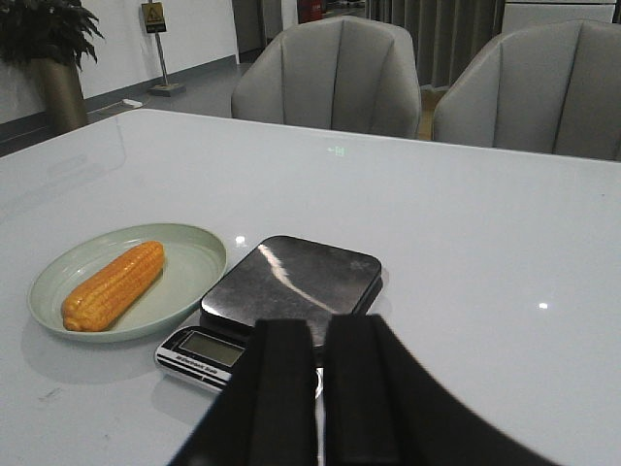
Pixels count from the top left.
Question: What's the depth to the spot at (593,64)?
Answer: 0.991m.

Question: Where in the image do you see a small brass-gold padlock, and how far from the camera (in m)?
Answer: Small brass-gold padlock not found.

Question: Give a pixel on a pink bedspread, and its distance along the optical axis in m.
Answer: Not found.

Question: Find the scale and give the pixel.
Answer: (292,277)

